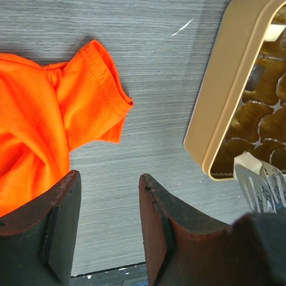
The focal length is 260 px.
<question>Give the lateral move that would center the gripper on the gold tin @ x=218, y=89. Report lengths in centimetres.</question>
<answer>Right: 10.5 centimetres</answer>
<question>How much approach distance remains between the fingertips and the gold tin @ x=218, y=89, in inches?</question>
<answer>4.7 inches</answer>
